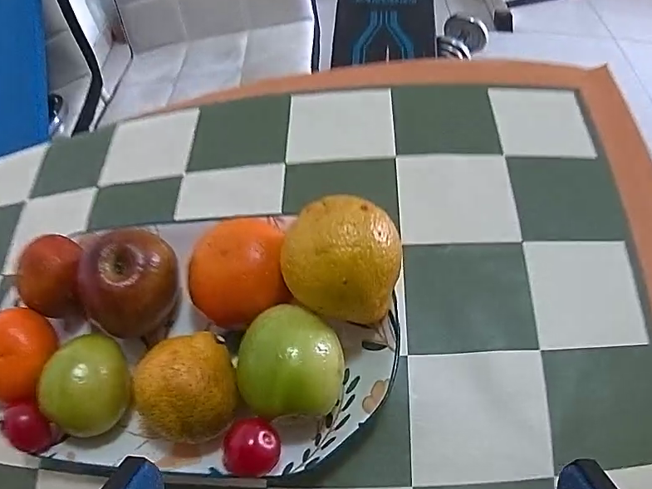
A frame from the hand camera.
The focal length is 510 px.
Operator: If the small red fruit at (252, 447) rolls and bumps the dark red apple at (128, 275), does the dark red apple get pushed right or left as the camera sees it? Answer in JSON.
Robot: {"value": "left"}
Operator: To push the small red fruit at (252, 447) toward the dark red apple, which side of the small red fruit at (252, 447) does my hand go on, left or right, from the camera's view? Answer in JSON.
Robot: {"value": "right"}
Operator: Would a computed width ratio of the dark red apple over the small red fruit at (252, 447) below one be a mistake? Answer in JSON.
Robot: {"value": "yes"}
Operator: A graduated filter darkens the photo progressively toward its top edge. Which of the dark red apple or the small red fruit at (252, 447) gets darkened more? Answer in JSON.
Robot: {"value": "the dark red apple"}
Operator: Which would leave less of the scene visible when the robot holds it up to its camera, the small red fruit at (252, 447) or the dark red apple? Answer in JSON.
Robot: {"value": "the dark red apple"}
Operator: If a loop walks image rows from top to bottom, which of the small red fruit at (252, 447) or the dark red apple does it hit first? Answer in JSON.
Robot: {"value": "the dark red apple"}
